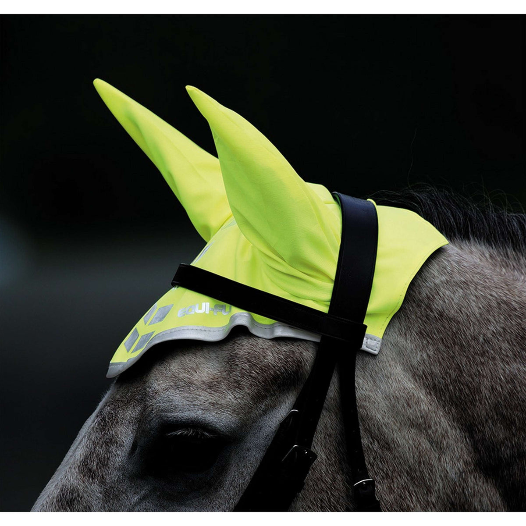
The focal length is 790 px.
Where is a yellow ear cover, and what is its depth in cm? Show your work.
Position in the image: (258, 233)
Edges: (95, 83), (400, 301)
Size in pixels = √((400 − 95)² + (301 − 83)²) = 375 px
Actual size ≈ 34.2 cm
Depth = focal length × actual size ÷ size in pixels = 790 × 34.2 ÷ 375 = 72.0 cm
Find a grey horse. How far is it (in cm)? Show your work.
Position in the image: (400, 397)
Edges: (44, 489), (522, 338)
Size in pixels = √((522 − 44)² + (489 − 338)²) = 501 px
Actual size ≈ 45.5 cm
Depth = focal length × actual size ÷ size in pixels = 790 × 45.5 ÷ 501 = 71.7 cm
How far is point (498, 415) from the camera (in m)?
0.72
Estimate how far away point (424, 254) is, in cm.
74.8
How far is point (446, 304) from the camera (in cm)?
74.4
